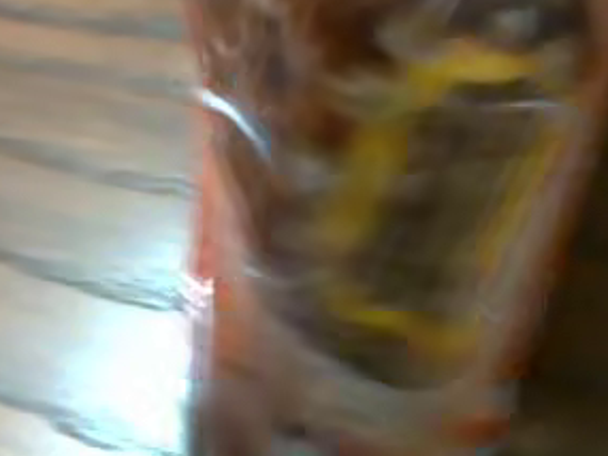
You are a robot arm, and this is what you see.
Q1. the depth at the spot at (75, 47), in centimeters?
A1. about 8.9 cm

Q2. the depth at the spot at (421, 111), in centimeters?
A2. about 7.3 cm

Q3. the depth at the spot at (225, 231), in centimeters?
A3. about 7.7 cm

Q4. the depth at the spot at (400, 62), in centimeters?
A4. about 7.1 cm

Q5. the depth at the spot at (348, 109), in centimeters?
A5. about 7.3 cm

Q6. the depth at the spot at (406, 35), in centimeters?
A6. about 7.1 cm

